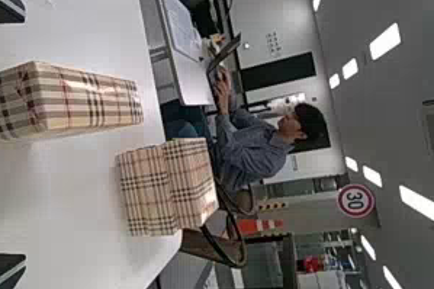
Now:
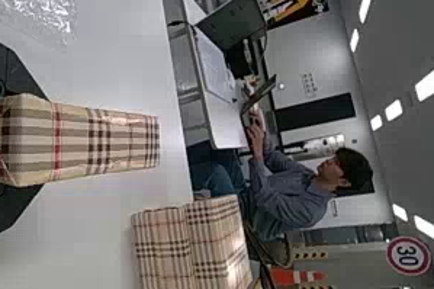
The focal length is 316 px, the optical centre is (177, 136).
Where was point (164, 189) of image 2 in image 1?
[141, 137]
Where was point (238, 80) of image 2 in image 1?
[204, 39]
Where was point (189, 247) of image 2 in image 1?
[167, 178]
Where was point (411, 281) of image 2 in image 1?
[357, 222]
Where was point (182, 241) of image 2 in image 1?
[161, 173]
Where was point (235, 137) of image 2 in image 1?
[202, 95]
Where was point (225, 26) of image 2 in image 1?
out of view
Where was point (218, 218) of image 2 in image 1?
[190, 153]
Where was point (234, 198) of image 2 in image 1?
[203, 140]
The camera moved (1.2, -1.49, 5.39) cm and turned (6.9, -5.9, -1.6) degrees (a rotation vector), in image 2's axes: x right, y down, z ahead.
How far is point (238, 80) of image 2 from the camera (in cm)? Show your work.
In image 1: (204, 39)
Lens distortion: small
With the camera's turn undone = (204, 39) rotated by (-6.9, 5.9, 1.6) degrees = (238, 80)
Disparity in x = 238 - 238 = 0 px, too small to triangulate
Estimated depth: about 167.9 cm
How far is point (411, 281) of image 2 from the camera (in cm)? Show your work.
In image 1: (357, 222)
Lens distortion: small
With the camera's turn undone = (357, 222) rotated by (-6.9, 5.9, 1.6) degrees = (409, 278)
Disparity in y = 278 - 281 = -3 px, too small to triangulate
Estimated depth: about 562.1 cm
